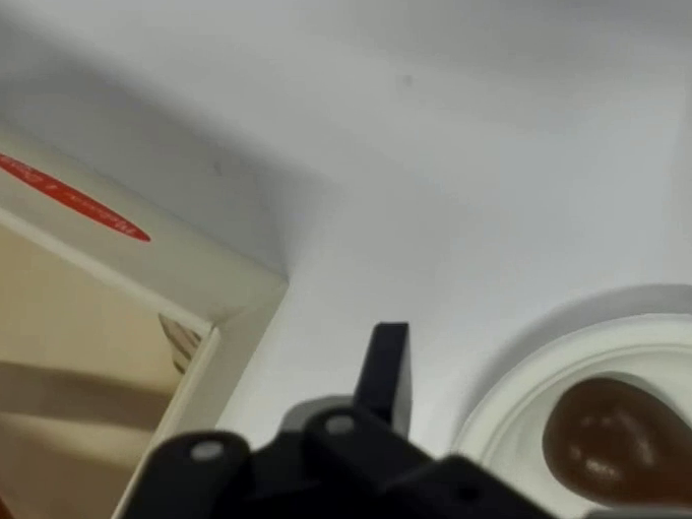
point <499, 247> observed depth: 0.253 metres.
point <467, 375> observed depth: 0.265 metres.
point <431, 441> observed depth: 0.273 metres.
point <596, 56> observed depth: 0.232 metres.
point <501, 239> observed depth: 0.252 metres.
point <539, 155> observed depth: 0.243 metres.
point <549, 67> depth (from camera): 0.237 metres.
